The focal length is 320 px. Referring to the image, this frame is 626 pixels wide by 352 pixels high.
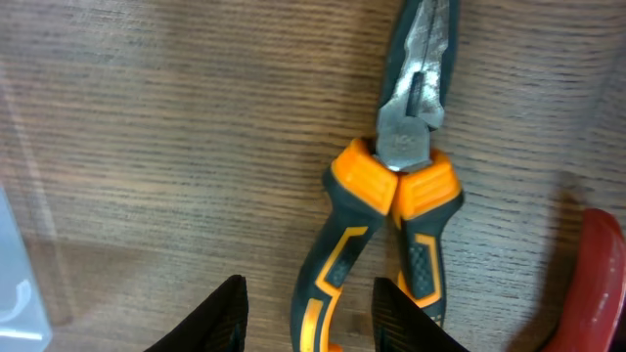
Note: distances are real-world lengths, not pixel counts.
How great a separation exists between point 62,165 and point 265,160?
79 mm

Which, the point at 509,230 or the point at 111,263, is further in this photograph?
the point at 111,263

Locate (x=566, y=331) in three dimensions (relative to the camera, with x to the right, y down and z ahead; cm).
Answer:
(9.8, 6.0, 12.0)

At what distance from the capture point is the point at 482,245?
4.73 inches

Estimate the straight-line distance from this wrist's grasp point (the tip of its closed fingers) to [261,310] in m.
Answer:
0.059

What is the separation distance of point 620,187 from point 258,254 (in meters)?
0.132

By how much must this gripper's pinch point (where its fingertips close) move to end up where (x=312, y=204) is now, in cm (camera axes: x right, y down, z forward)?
(0.1, -2.4, 2.4)

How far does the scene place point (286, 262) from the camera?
0.131 meters

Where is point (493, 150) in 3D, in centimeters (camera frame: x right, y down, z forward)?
(6.1, -0.8, 10.5)

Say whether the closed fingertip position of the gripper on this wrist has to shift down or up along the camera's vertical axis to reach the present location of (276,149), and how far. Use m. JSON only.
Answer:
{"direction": "up", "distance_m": 0.044}

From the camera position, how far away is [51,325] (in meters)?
0.159

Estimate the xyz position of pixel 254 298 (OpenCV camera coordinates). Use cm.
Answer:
(-2.5, 5.5, 14.0)

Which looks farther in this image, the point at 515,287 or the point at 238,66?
the point at 515,287

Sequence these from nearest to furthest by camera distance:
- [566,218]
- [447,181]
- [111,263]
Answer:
[447,181] < [566,218] < [111,263]

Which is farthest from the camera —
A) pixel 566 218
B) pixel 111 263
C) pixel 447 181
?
pixel 111 263

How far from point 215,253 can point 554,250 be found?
0.132 meters

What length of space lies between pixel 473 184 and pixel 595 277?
0.169 feet

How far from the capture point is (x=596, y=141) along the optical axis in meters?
0.101

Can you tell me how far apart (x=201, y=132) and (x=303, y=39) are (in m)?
0.046

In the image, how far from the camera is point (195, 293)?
0.466 feet

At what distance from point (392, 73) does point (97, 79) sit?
95mm

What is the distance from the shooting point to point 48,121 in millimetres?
112

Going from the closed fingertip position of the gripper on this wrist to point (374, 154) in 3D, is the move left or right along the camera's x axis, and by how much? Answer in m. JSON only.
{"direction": "right", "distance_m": 0.019}

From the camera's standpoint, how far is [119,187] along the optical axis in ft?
0.399

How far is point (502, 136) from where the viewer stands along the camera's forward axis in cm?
10.2

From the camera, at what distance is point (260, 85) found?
102 mm
